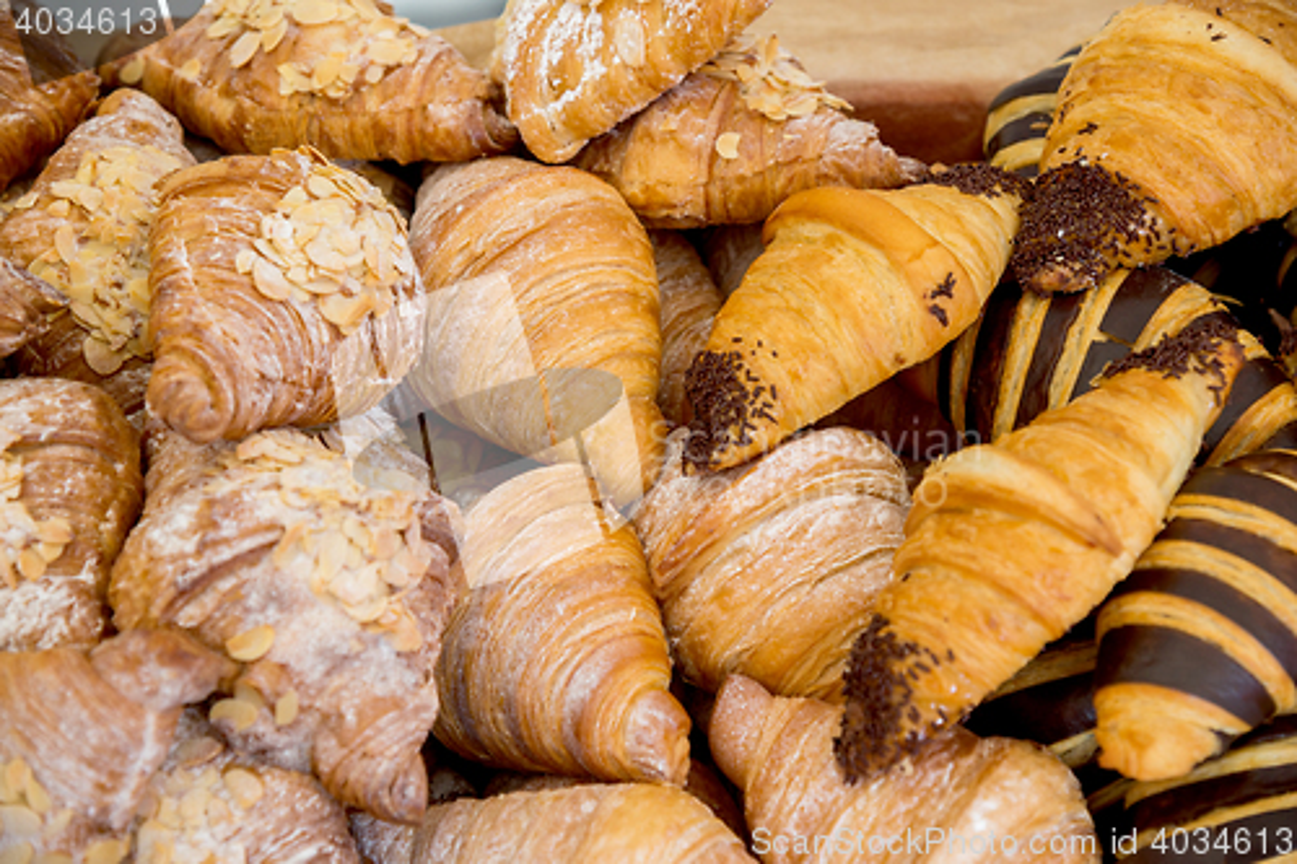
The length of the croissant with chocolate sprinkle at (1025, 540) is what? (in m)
0.140
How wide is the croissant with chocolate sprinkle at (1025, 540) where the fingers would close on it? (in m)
0.052
